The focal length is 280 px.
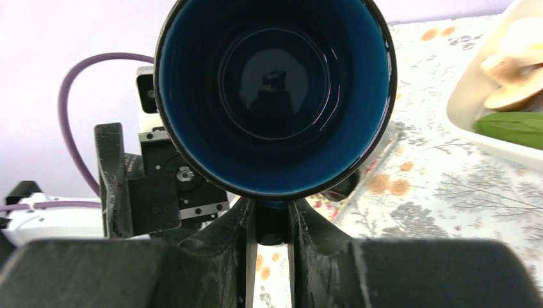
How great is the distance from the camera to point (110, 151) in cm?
22.9

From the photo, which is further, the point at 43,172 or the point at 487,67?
the point at 43,172

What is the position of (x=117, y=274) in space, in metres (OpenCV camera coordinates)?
(-0.018, 0.013, 0.031)

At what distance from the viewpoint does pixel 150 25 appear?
0.645 metres

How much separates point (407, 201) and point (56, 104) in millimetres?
761

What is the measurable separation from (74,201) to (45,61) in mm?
417

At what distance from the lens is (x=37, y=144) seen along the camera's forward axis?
0.645 m

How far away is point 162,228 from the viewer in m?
0.243

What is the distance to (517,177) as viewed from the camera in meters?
0.335

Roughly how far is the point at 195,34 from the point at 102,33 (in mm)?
653

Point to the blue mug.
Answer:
(275,96)

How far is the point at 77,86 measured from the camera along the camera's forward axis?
63.6cm

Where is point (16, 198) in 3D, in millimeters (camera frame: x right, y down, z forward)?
(-347, 56, 370)

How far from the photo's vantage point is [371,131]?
11.1cm

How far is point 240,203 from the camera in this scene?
113mm

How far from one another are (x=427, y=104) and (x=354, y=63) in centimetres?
43.9

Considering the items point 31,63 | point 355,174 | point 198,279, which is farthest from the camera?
point 31,63

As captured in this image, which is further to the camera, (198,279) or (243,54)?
(243,54)
